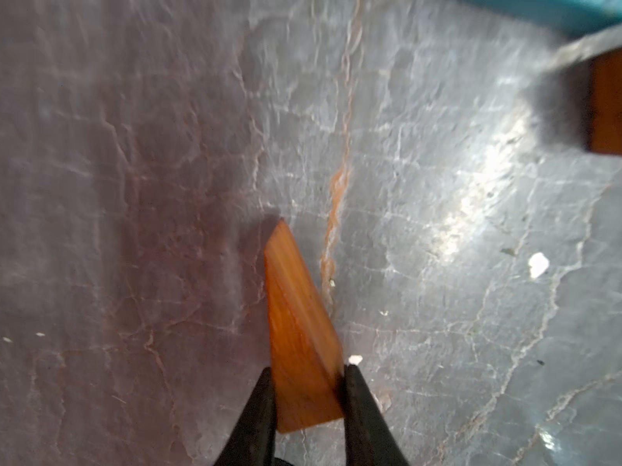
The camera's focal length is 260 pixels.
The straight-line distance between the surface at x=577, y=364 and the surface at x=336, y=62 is 14.1 centimetres.
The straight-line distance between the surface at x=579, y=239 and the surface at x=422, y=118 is 6.6 centimetres.
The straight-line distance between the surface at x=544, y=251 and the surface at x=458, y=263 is 2.8 centimetres.
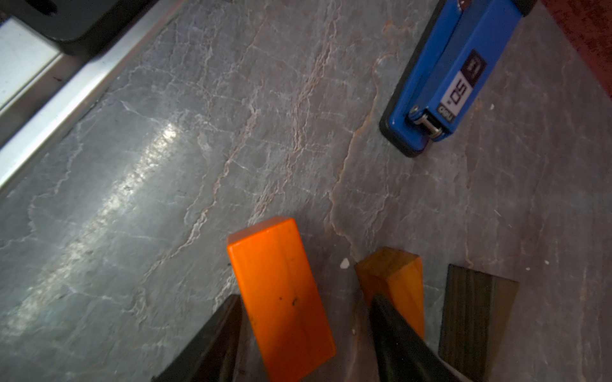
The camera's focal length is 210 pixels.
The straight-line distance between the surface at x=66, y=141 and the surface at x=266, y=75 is 9.8 centimetres.
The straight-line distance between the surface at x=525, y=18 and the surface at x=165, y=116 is 34.4 centimetres.
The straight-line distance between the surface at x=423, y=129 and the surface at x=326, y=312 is 12.0 centimetres.
